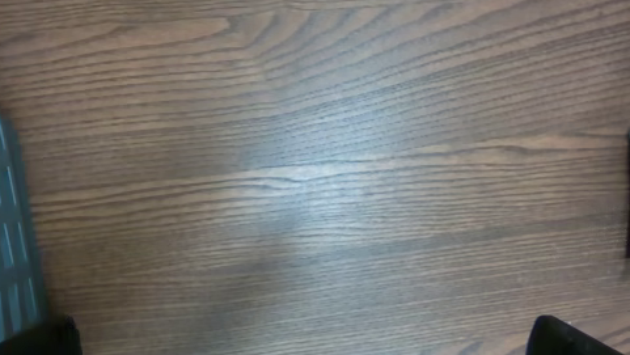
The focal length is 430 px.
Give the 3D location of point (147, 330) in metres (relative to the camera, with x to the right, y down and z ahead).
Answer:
(-0.127, 0.116, 0.312)

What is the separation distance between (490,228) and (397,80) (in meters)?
0.145

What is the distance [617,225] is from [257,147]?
12.52 inches

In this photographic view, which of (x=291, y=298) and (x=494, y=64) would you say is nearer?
(x=291, y=298)

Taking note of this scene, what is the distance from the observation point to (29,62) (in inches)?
12.16

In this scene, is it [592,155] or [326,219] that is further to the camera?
[592,155]

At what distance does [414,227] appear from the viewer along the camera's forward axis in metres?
0.349

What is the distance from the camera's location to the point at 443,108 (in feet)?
1.173

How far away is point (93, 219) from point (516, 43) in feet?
1.221

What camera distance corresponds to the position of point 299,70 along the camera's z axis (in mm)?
340

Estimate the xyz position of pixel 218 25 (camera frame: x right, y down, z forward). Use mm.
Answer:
(-76, -119, 332)

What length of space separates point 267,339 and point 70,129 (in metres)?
0.220

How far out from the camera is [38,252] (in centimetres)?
30.2

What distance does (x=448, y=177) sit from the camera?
35.5cm

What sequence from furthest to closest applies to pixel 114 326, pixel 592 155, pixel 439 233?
pixel 592 155, pixel 439 233, pixel 114 326

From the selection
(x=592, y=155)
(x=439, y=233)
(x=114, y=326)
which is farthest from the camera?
(x=592, y=155)

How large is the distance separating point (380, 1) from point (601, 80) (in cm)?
20.7

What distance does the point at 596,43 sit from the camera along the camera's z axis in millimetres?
383

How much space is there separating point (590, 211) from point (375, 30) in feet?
0.790

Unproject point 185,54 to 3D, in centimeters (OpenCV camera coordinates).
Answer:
(-10.1, -9.5, 32.7)

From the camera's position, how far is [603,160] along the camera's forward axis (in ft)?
1.240

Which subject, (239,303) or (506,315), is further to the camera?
(506,315)

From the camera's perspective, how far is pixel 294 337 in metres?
0.329
